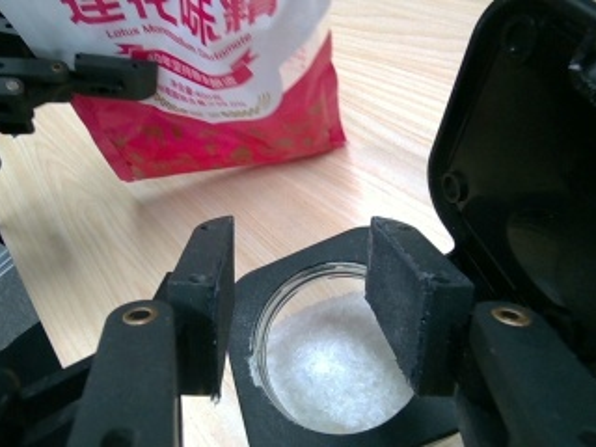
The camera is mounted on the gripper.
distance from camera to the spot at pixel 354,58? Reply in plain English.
The depth of the spot at pixel 354,58 is 33.4 cm.
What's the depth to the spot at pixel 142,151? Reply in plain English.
The z-distance from the camera to the spot at pixel 142,151 is 25.8 cm.
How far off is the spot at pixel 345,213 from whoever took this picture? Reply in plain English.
The spot at pixel 345,213 lies at roughly 25.7 cm from the camera.
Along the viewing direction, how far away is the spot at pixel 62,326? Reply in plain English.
From the lens, the spot at pixel 62,326 is about 26.2 cm away.
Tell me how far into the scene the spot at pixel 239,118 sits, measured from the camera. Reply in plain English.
Along the camera's viewing axis, the spot at pixel 239,118 is 23.5 cm out.
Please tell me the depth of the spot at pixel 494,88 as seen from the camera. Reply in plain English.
The z-distance from the camera to the spot at pixel 494,88 is 10.6 cm.
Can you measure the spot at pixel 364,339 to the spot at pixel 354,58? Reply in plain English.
distance from the spot at pixel 364,339 to the spot at pixel 354,58 is roughly 24.9 cm
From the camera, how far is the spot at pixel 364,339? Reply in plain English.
Measured from the camera, the spot at pixel 364,339 is 16.6 cm away.
